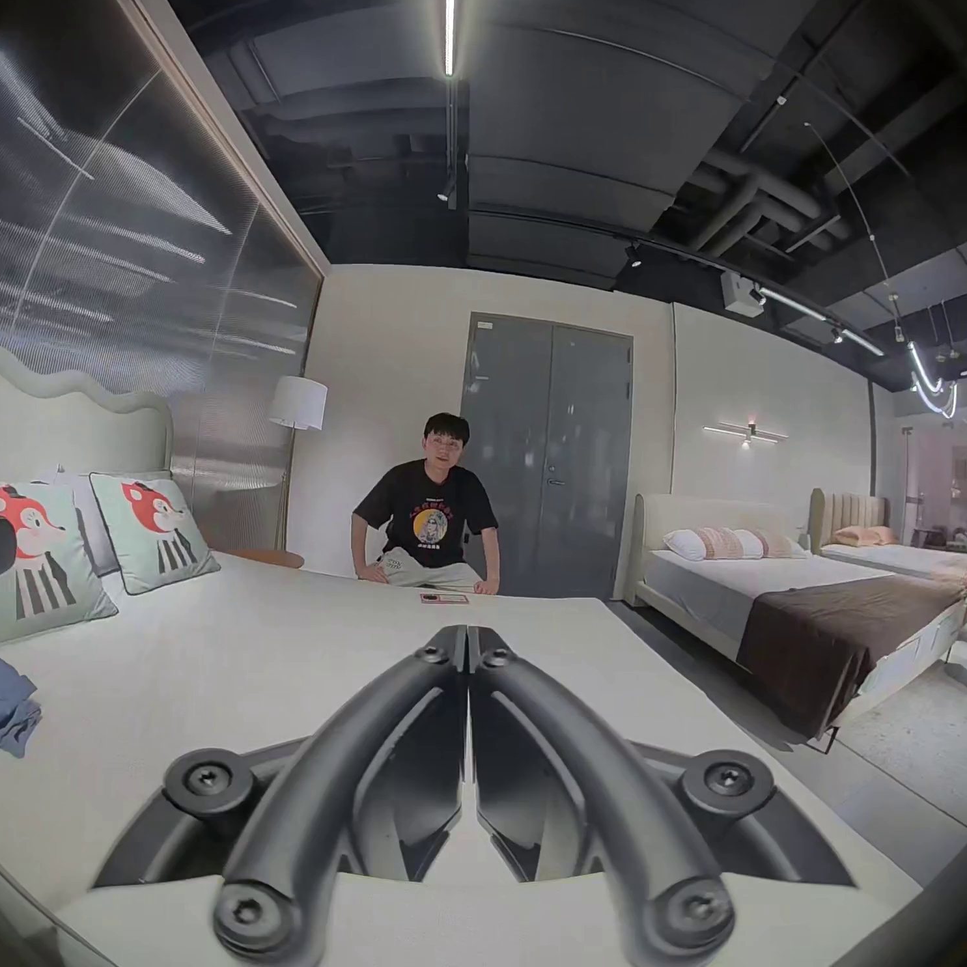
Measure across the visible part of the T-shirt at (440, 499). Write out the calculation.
Actual size: about 54.3 cm
Edges: (388, 550), (470, 472)
Size in the image = sqrt((470 - 388)^2 + (550 - 472)^2) = 113 px
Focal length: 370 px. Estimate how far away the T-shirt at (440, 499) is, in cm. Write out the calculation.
Distance from the camera = focal length * actual size / size in the image = 370 * 54.3 / 113 = 177.8 cm
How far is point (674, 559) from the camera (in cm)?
235.7
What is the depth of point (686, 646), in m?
1.912
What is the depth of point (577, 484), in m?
2.959
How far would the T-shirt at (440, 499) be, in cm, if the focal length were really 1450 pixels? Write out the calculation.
Distance from the camera = focal length * actual size / size in the image = 1450 * 54.3 / 113 = 696.8 cm
